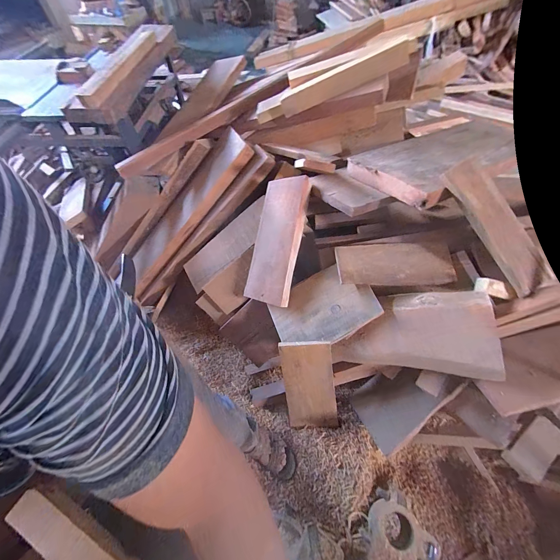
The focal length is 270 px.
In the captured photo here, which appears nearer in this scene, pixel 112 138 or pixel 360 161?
pixel 360 161

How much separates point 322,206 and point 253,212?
0.933 ft

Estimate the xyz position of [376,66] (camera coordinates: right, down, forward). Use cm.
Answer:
(32.9, -72.5, 90.0)

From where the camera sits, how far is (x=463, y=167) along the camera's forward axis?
0.776 meters

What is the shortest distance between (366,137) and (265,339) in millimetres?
931

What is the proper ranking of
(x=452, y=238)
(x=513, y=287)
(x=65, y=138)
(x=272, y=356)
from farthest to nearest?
1. (x=65, y=138)
2. (x=272, y=356)
3. (x=452, y=238)
4. (x=513, y=287)

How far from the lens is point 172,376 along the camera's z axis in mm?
169

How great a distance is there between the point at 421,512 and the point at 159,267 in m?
1.312

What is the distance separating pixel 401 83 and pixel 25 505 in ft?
4.588

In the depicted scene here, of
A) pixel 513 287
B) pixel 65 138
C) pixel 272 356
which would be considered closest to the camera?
pixel 513 287

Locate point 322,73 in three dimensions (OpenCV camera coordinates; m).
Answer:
(0.152, -0.737, 0.949)

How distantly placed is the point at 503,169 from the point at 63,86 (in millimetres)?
1893

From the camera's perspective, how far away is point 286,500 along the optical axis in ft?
2.792

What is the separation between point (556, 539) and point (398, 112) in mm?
1607

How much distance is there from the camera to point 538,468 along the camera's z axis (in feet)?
2.441

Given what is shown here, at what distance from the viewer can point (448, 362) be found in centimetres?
74.7

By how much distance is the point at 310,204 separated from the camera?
1083 millimetres

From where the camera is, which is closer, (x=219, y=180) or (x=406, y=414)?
(x=406, y=414)

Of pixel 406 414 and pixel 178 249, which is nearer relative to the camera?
pixel 406 414

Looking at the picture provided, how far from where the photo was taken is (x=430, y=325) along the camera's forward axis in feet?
2.504

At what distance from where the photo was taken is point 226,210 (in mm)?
1085

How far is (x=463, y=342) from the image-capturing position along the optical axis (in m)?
0.721

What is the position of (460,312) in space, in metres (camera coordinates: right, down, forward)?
(0.505, 0.090, 0.742)
